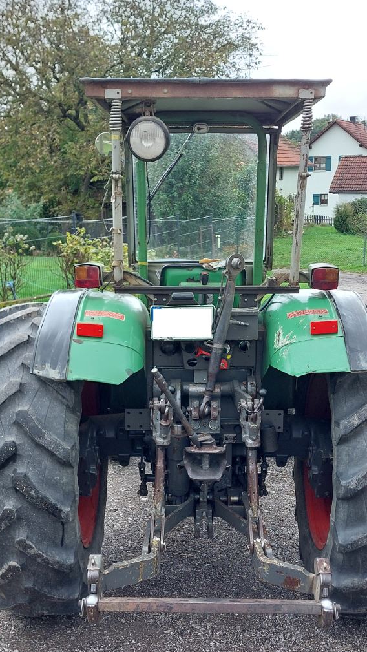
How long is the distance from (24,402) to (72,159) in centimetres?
1907

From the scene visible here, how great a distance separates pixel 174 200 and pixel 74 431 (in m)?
1.50

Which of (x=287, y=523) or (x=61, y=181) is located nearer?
(x=287, y=523)

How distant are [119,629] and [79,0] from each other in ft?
70.2

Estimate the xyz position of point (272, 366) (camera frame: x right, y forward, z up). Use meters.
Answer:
(0.41, 3.18, -0.19)

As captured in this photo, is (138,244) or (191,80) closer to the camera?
(191,80)

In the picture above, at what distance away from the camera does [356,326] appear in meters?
2.92

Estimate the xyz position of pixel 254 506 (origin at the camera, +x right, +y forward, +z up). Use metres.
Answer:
(0.30, 2.88, -0.77)

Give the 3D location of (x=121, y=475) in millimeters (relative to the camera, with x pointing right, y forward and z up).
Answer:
(-486, 5320, -1177)

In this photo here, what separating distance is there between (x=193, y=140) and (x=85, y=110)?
19.0 meters

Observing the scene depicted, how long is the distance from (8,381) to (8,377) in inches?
1.1

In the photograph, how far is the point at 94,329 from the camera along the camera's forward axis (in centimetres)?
291

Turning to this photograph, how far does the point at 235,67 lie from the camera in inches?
859

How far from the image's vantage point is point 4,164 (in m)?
22.6

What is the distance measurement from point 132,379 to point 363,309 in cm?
117

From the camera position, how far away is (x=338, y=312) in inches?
117

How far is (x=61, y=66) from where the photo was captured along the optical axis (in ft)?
69.5

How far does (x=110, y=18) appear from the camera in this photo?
68.5ft

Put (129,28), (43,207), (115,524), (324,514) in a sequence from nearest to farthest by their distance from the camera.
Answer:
(324,514)
(115,524)
(129,28)
(43,207)

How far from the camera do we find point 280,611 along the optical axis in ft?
8.07

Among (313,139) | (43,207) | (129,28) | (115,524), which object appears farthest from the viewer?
(313,139)

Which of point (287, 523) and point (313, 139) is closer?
point (287, 523)

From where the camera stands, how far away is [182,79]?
2986 mm
